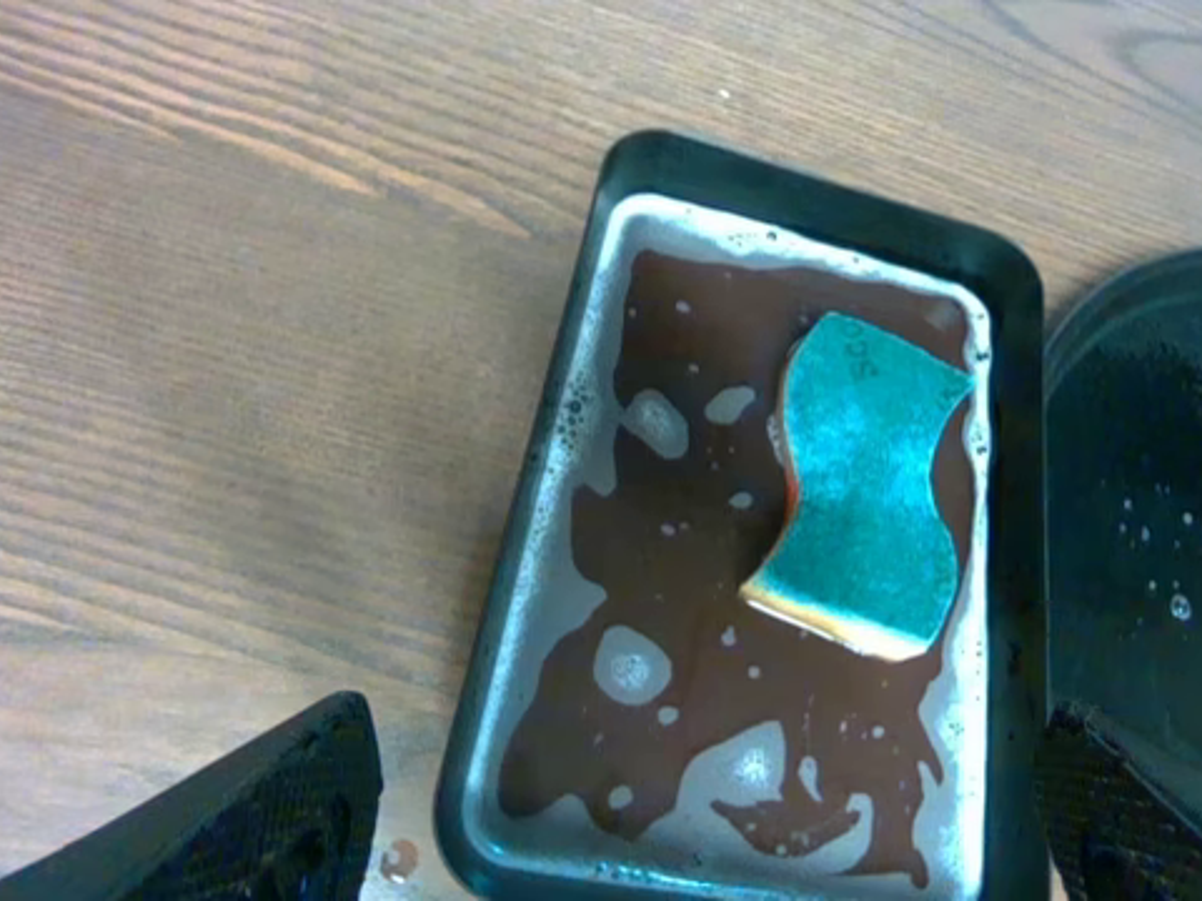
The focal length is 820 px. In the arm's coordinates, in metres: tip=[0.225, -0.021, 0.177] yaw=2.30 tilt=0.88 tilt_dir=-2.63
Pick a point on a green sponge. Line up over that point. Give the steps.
Green sponge: at (857, 576)
Where the gripper would land: (556, 772)
Error right in the picture: about 0.095 m
Error up in the picture: about 0.064 m
Picture right, in the arm's axes = (cos(yaw), sin(yaw)) = (cos(2.30), sin(2.30)) = (-0.666, 0.746)
Picture up, in the arm's axes = (-sin(yaw), cos(yaw)) = (-0.746, -0.666)
Move = error right * picture right + error up * picture up = 0.095 * (-0.666, 0.746) + 0.064 * (-0.746, -0.666) = (-0.111, 0.028) m
New position = tip + move = (0.225, -0.021) + (-0.111, 0.028) = (0.114, 0.007) m
Length of the move = sqrt((-0.111)^2 + 0.028^2) = 0.114 m
Lined up before moving (within 0.02 m)? 0.114 >= 0.02, so no
